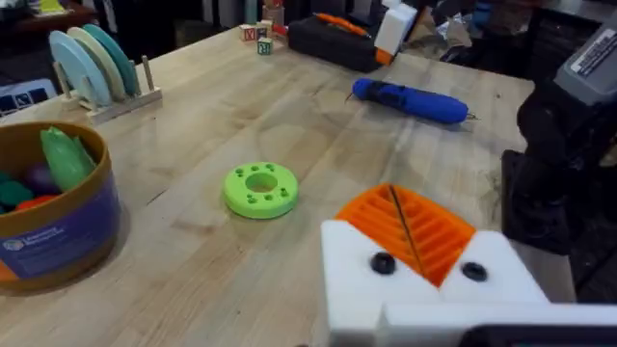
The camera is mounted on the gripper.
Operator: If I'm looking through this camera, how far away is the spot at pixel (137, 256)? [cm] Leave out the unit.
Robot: 34.3
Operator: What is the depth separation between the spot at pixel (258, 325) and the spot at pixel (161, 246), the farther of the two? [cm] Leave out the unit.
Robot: 5.7
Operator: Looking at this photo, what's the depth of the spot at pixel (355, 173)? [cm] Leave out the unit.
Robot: 48.3
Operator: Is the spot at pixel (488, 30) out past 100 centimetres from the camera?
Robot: Yes
